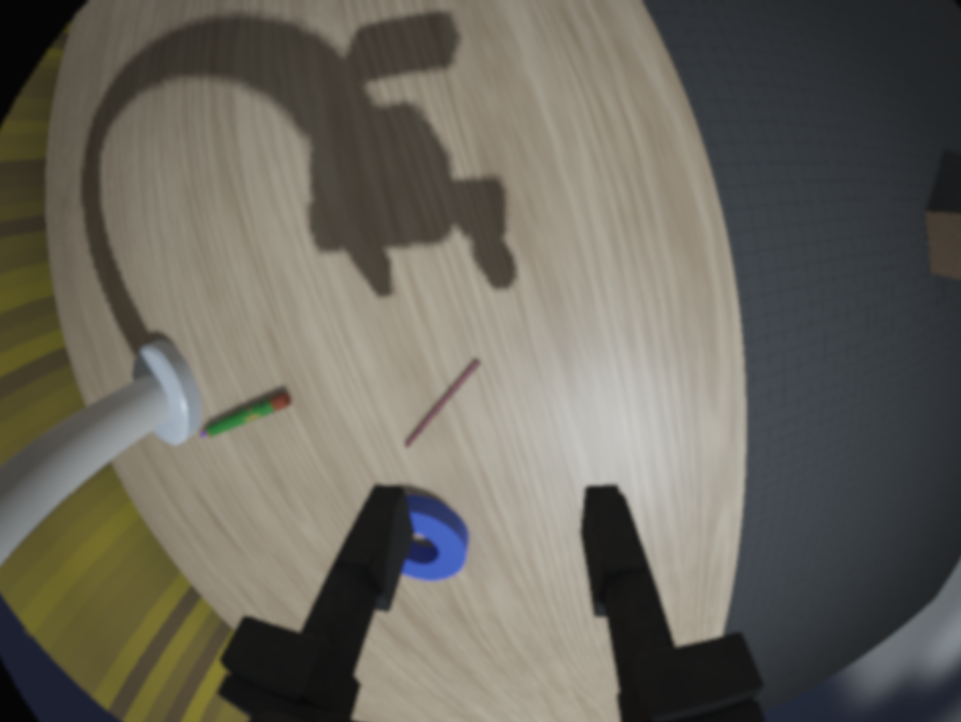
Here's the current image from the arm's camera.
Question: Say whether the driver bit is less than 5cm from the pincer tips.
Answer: No

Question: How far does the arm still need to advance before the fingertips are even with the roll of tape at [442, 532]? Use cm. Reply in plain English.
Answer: 9.0cm in the pointing direction.

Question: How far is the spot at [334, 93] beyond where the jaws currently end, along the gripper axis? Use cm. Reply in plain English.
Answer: 11.9cm or so.

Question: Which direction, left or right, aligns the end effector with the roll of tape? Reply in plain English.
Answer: Left for the roll of tape.

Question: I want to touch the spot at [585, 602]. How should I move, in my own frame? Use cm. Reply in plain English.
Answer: 6.4cm right, 20.7cm down and 10.5cm forward, relative to the hand.

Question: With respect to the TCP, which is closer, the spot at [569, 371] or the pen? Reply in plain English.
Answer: The answer is the spot at [569, 371].

